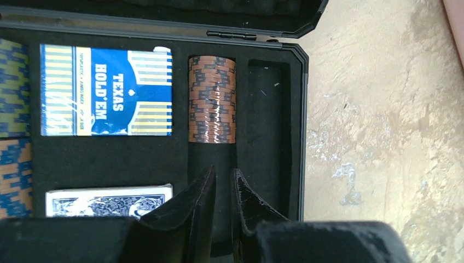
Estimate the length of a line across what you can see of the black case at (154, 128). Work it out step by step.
Physical span ≈ 22.1 cm
Edge pixels: (32, 128), (305, 128)
Apparent span = 305 - 32 = 273 px
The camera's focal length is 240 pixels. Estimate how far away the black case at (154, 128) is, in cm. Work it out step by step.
Depth = focal length × physical span / apparent span = 240 × 22.1 / 273 = 19.4 cm
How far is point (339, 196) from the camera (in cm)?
29.3
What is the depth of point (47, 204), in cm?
17.3
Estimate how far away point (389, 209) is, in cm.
31.0
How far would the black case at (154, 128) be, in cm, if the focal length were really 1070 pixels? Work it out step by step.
Depth = focal length × physical span / apparent span = 1070 × 22.1 / 273 = 86.6 cm
